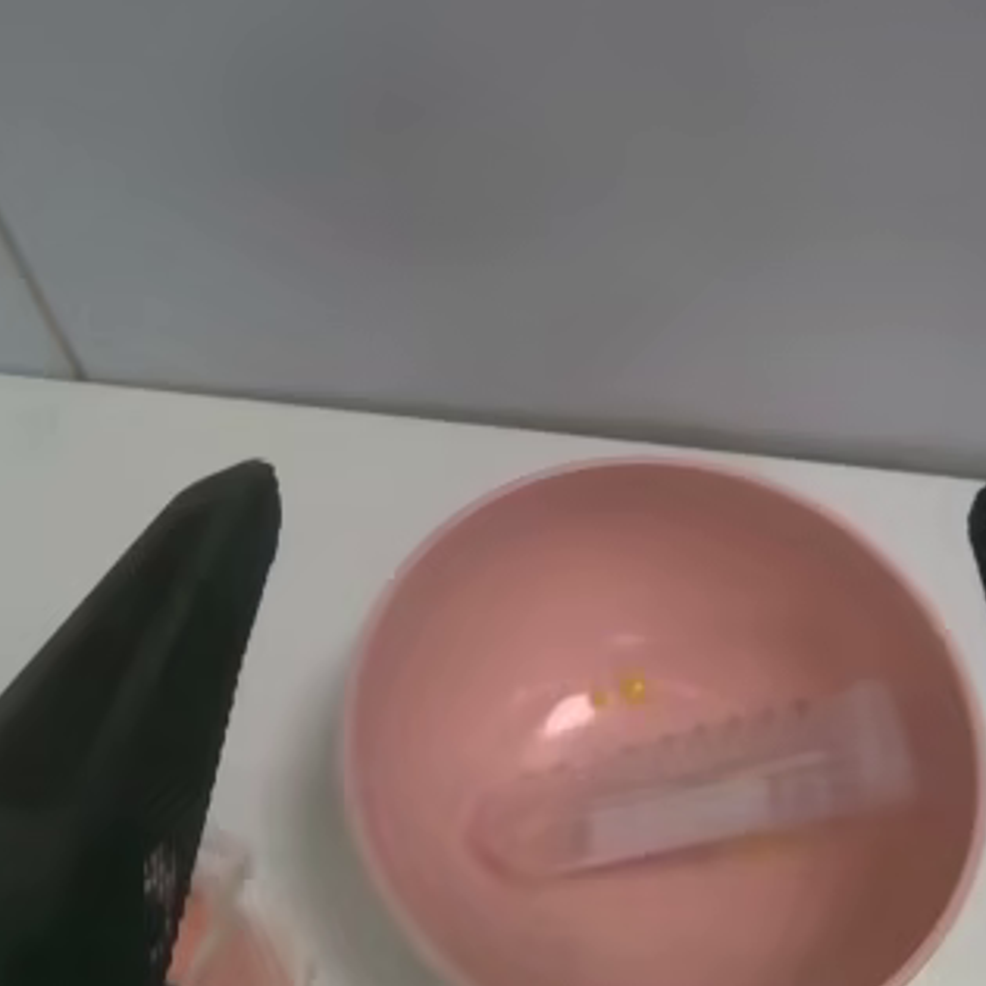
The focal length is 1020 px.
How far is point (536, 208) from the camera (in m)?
0.29
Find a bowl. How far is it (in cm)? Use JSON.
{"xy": [452, 574], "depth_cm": 26.5}
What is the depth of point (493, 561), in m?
0.27
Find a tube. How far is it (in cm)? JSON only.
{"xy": [702, 799], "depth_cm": 29.0}
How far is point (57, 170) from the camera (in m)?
0.30
